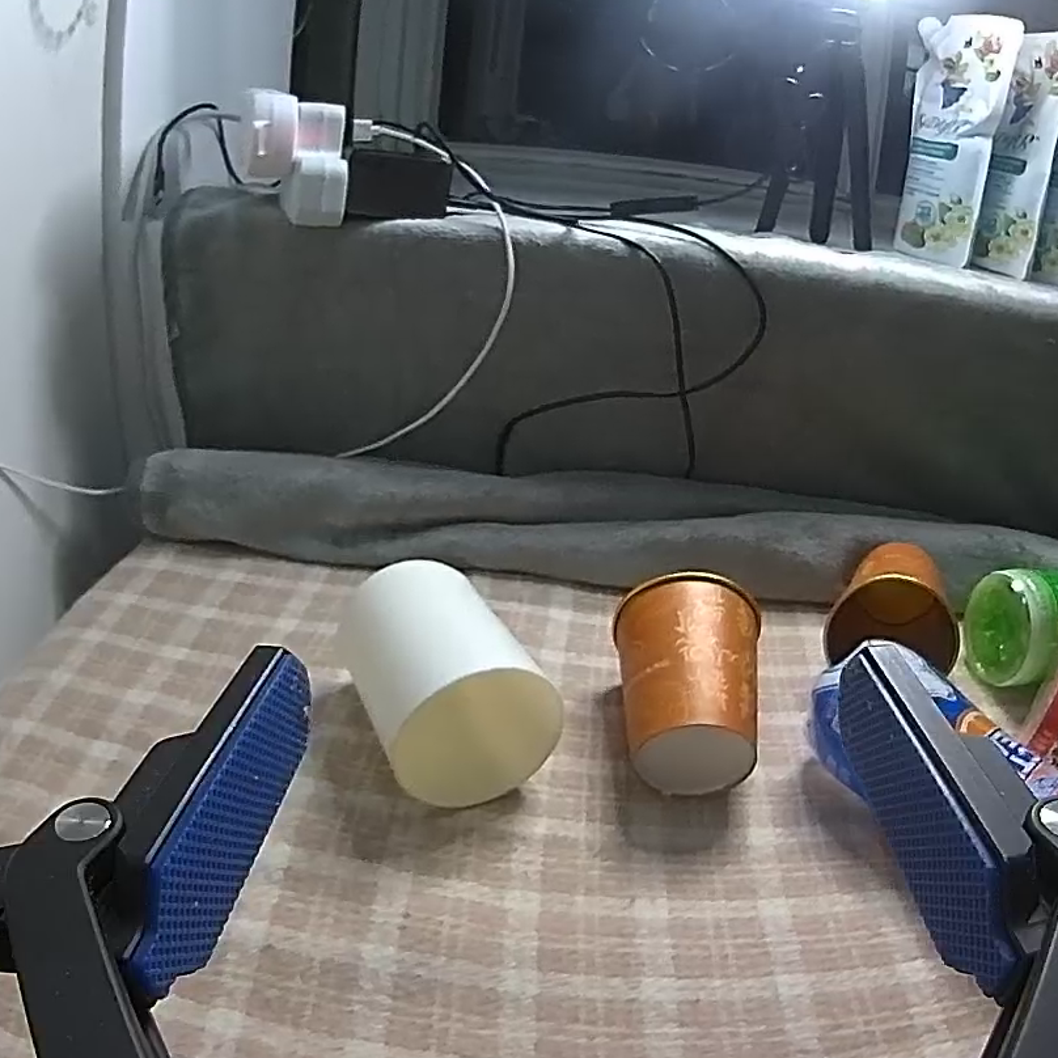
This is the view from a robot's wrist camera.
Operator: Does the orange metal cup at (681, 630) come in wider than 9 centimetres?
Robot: No.
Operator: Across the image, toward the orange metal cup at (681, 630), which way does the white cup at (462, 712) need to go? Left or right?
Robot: Right.
